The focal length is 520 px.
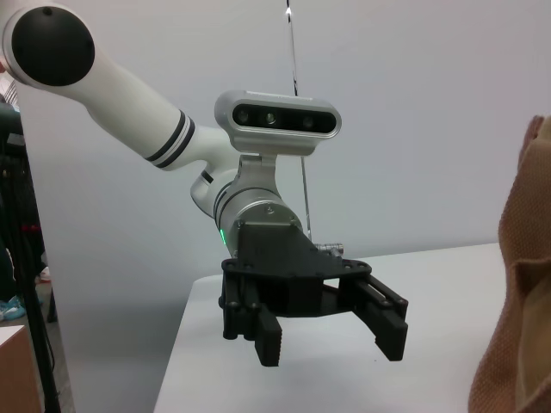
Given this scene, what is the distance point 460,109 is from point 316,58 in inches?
9.37

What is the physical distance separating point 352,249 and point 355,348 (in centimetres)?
34.5

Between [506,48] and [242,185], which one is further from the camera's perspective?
[506,48]

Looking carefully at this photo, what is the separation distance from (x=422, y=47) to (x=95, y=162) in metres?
0.521

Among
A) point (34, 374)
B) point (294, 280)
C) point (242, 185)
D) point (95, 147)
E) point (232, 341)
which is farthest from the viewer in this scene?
point (34, 374)

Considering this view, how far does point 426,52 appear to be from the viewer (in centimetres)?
79.9

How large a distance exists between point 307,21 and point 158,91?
0.806ft

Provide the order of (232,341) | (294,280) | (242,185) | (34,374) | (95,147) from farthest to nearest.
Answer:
(34,374)
(95,147)
(232,341)
(242,185)
(294,280)

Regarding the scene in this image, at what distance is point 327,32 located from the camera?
0.786 m

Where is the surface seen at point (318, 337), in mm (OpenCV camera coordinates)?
(39, 135, 540)

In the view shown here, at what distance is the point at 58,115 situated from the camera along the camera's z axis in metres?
0.763

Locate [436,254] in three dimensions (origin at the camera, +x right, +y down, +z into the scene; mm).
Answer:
(239, 72, 809)

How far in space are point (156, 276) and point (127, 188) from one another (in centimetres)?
14.3

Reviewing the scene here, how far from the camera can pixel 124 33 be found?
2.519 ft

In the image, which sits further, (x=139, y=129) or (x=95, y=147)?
(x=95, y=147)

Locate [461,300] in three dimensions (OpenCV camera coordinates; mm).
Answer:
(208, 107, 604)

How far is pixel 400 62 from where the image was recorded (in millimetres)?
799

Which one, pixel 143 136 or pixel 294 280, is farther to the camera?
pixel 143 136

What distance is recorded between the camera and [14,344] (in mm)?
1300

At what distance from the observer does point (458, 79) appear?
808 millimetres

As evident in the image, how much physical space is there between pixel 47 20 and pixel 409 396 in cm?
41.0

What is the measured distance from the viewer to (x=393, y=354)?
298mm

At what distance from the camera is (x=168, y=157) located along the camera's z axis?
52.6 cm
